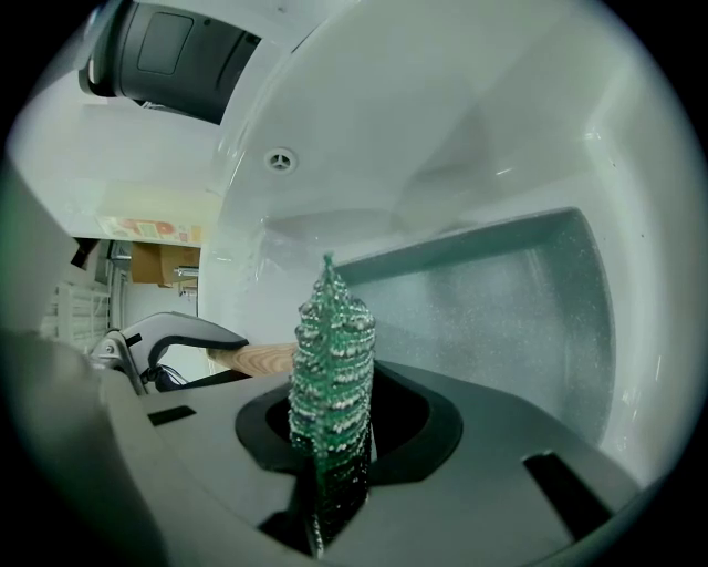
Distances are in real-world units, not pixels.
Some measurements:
The straight-line distance between the spot at pixel (480, 160) and the spot at pixel (424, 185) is 51 millimeters.
As for the spot at pixel (491, 320) and the spot at pixel (407, 212), the farther away is the spot at pixel (407, 212).
The z-distance from the camera to the spot at pixel (424, 185) is 128 millimeters.
The photo places the spot at pixel (394, 315) at a depth of 129 millimeters.
